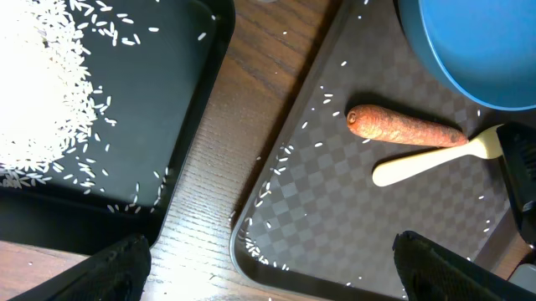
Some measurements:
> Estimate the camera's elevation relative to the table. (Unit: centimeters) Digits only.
20.8
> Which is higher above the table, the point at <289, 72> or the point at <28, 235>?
point at <28, 235>
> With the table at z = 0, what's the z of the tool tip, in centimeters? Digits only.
12.8
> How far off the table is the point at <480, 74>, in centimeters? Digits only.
1.9
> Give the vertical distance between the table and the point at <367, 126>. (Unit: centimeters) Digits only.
3.0
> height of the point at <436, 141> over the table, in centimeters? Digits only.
2.5
